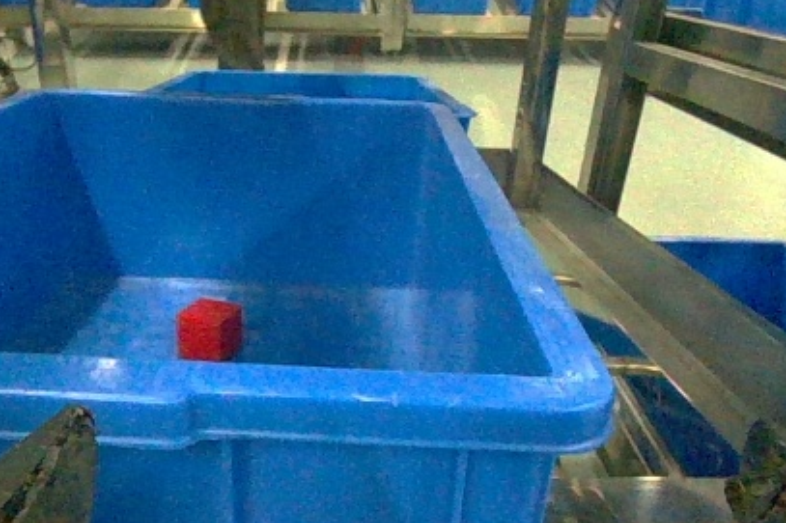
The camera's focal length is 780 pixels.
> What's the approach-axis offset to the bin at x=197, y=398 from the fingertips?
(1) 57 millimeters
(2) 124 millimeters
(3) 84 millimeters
(3) 84 millimeters
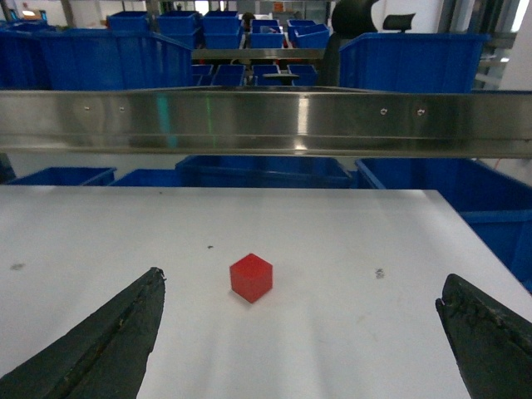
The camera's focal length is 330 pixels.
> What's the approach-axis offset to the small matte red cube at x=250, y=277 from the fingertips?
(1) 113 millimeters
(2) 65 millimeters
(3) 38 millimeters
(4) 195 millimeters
(4) 195 millimeters
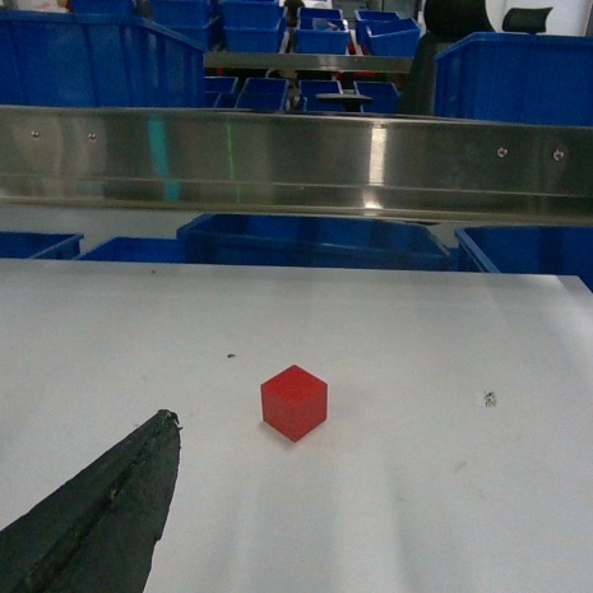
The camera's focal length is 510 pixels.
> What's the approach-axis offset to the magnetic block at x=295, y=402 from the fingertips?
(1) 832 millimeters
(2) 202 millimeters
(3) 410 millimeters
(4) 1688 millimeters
(2) 202 millimeters
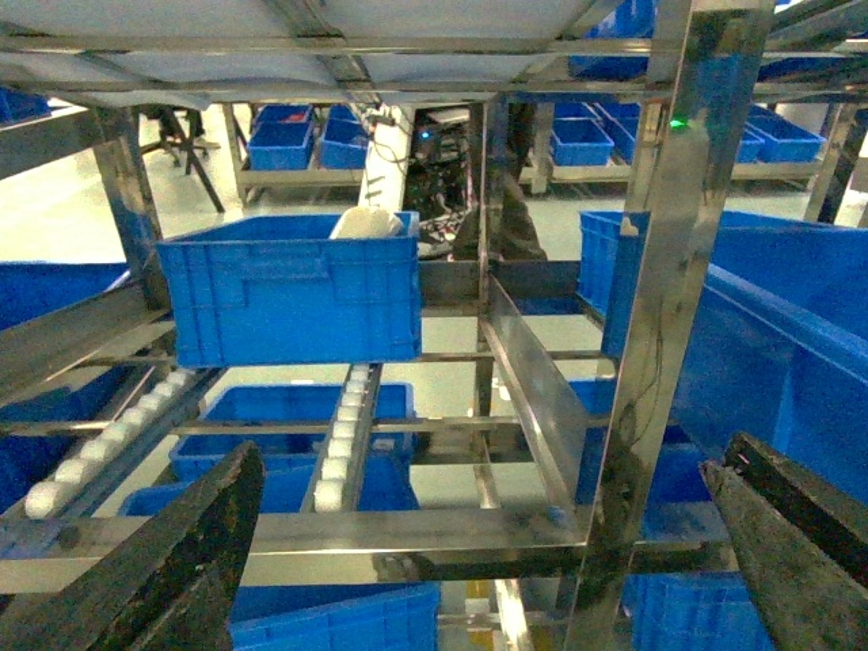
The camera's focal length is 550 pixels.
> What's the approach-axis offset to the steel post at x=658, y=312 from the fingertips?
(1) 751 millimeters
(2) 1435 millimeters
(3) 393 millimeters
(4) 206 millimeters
(4) 206 millimeters
